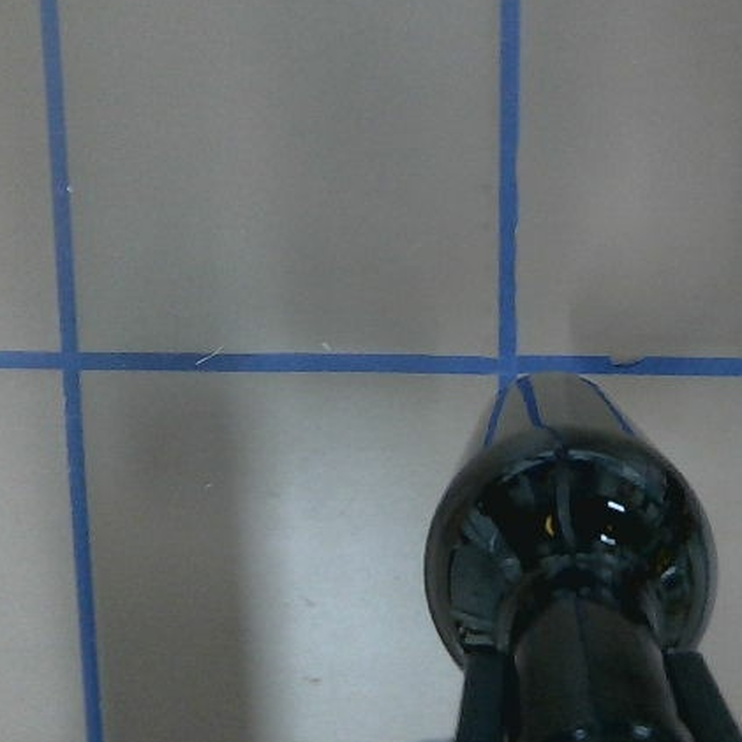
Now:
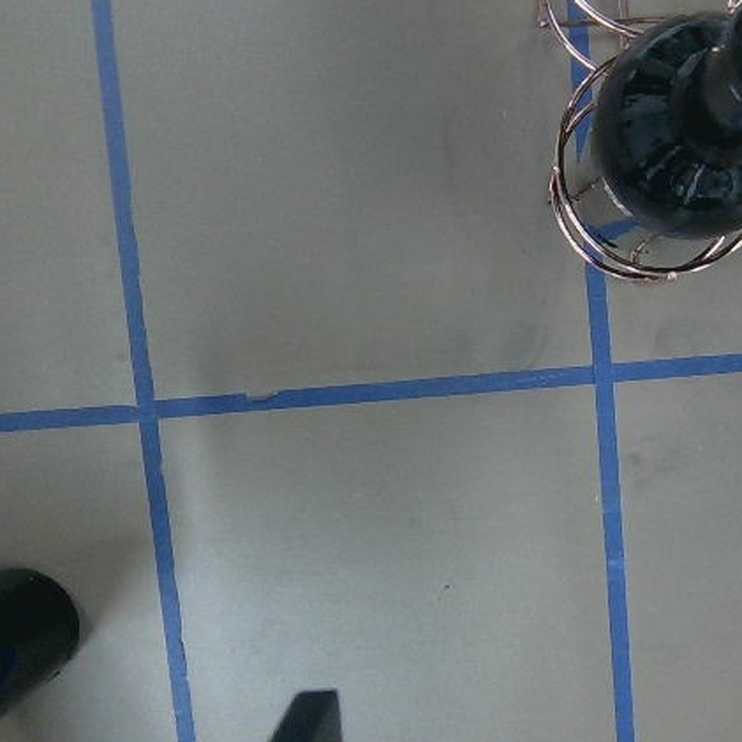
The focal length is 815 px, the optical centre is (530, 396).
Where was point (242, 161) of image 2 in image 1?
[638, 121]
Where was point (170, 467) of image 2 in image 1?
hidden
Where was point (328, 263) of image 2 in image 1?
[713, 232]
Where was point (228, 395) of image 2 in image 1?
[592, 358]
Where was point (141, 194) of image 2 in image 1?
[531, 147]
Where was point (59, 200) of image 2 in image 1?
[446, 146]
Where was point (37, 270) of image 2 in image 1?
[416, 216]
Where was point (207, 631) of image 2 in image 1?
hidden
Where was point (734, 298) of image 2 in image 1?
out of view
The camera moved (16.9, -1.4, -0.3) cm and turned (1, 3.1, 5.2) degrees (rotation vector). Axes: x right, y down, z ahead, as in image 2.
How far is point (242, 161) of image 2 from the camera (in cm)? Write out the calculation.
Same point in image 1: (638, 121)
Lens distortion: small
With the camera's turn undone = (638, 121) rotated by (-1, -3.1, -5.2) degrees = (569, 131)
Shift in x = 569 - 242 = 327 px
Pixels from centre = 569 - 530 = 39 px
Depth = (focal length · move right - pixels from centre · move ahead) / shift = (815 · 16.9 - 39 · (-0.3)) / 327 = (13773.5 - (-11.7)) / 327 = 13785.2 / 327 = 42.2 cm
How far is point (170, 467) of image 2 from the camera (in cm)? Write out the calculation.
Same point in image 1: hidden, so can't triangulate
Depth ≈ 44.0 cm
